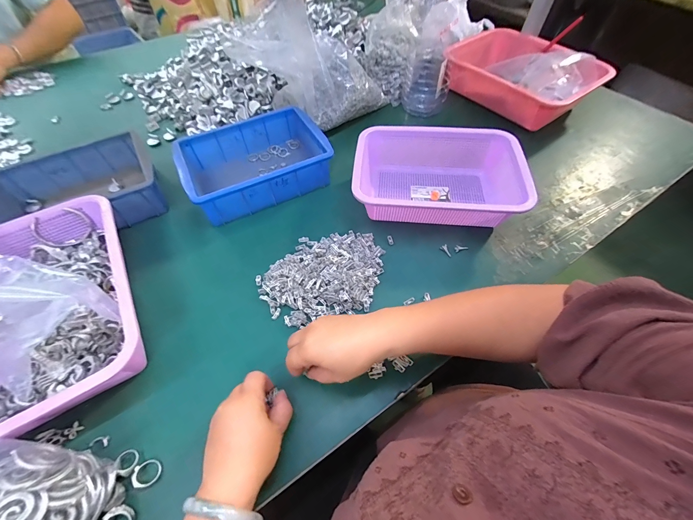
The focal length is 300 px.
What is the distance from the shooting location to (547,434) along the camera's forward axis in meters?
0.205

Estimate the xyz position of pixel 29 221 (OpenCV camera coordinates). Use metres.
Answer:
(-0.446, -0.054, 0.417)

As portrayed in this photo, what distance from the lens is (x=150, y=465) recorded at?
0.315m

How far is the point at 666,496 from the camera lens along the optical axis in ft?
0.497

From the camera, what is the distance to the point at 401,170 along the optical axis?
1.854 feet

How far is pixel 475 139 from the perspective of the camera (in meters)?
0.507

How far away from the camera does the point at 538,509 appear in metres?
0.173

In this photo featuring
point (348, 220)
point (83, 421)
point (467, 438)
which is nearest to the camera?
point (467, 438)

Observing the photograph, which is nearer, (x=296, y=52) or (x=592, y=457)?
(x=592, y=457)

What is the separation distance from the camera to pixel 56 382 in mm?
337

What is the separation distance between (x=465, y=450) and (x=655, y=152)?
768 millimetres

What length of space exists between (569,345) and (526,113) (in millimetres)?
511

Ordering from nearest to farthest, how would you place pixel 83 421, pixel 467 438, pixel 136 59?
pixel 467 438, pixel 83 421, pixel 136 59

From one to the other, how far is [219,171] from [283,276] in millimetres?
286

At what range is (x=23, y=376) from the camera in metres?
0.341

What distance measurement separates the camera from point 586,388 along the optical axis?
24.5cm

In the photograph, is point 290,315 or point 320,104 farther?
point 320,104

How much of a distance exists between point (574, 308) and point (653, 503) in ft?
0.488

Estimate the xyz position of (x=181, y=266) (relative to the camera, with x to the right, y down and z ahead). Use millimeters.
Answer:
(-257, 10, 462)

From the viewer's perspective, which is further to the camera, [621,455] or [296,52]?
[296,52]

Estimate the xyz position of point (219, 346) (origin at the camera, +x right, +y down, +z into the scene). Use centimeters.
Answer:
(-17.0, 11.5, 39.6)

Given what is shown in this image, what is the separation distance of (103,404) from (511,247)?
594 mm

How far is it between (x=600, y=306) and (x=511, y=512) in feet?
0.611
